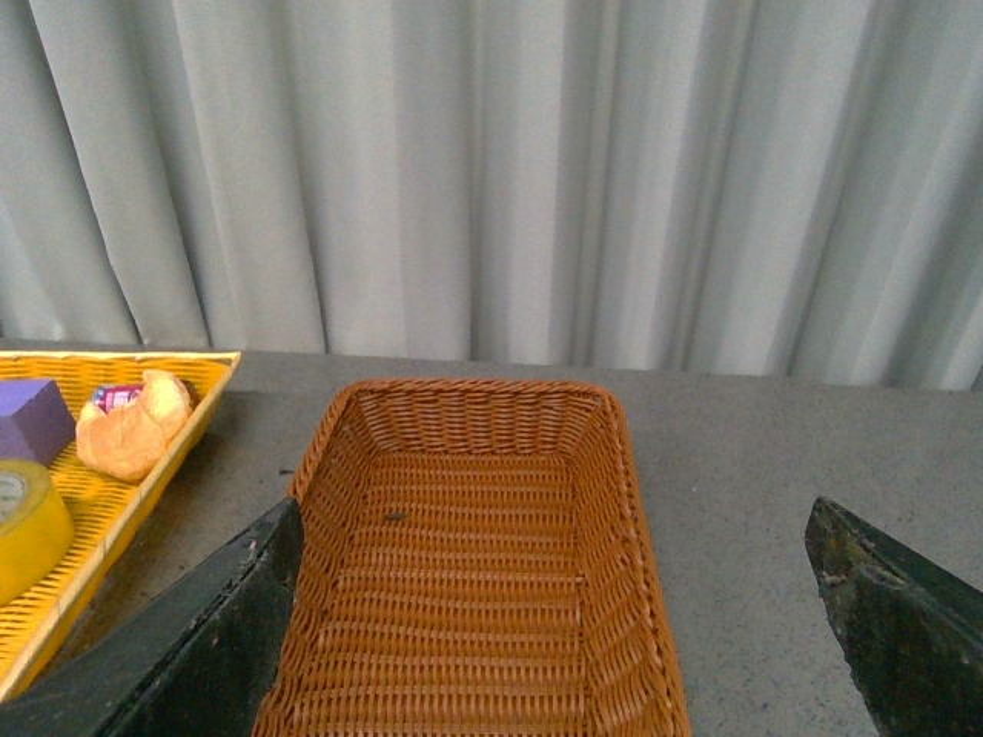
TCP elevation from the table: 275 mm
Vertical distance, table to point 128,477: 18 mm
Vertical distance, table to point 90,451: 39 mm
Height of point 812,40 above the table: 338 mm
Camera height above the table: 345 mm
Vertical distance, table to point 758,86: 298 mm
